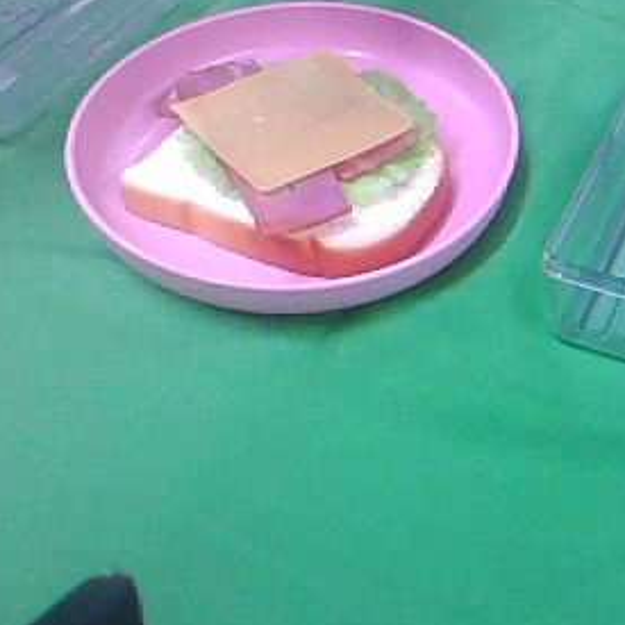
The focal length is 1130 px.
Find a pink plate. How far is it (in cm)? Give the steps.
Location: (117, 126)
Endpoints: (67, 157), (514, 157)
Size in the image = 514 - 67 = 447 px
Real size ≈ 20.1 cm
Depth = focal length * real size / size in the image = 1130 * 20.1 / 447 = 50.8 cm
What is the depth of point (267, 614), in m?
0.393
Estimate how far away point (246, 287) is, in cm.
46.4
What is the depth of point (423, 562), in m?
0.406
